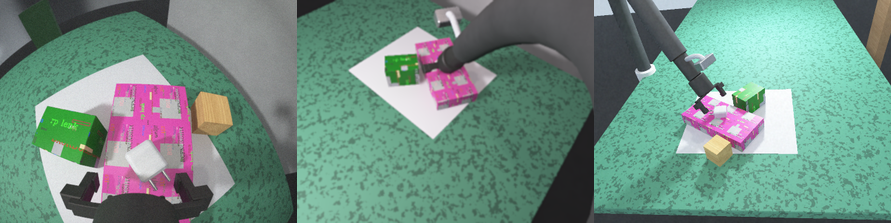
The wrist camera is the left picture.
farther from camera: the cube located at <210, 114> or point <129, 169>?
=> The cube located at <210, 114>.
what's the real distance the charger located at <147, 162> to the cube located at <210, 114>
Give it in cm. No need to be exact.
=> 12 cm.
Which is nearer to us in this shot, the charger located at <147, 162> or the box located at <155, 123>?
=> The charger.
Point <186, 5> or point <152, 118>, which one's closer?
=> Point <152, 118>.
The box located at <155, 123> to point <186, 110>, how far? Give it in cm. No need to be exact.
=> 6 cm.
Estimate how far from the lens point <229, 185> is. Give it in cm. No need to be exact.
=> 18 cm.
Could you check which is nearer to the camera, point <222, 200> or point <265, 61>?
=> Point <222, 200>.
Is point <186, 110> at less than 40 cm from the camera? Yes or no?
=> Yes.
